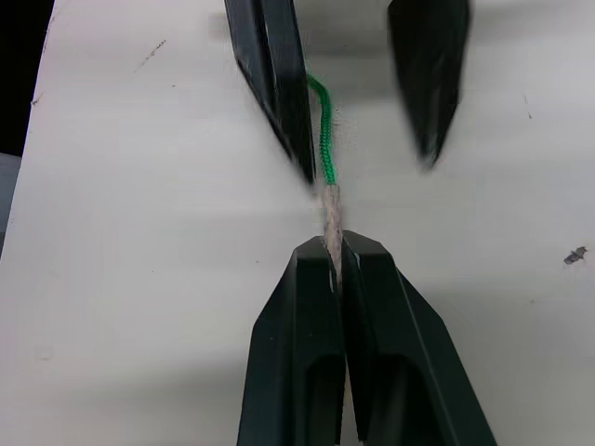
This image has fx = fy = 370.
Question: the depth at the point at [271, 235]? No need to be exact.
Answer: 4 inches

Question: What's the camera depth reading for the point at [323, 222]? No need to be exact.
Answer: 4 inches

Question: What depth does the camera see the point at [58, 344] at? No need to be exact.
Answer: 4 inches

